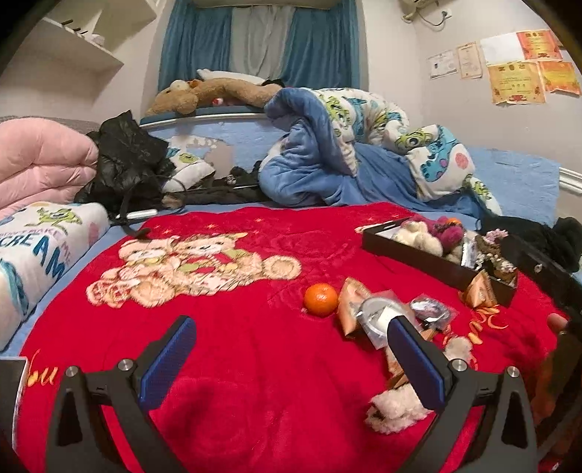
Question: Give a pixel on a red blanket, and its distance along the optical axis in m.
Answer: (236, 330), 0.209 meters

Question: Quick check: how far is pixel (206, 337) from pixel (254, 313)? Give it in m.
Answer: 0.062 meters

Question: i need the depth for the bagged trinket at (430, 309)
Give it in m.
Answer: 0.225 meters

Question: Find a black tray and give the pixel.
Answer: (420, 261)

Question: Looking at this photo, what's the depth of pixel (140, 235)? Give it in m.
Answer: 0.468 meters

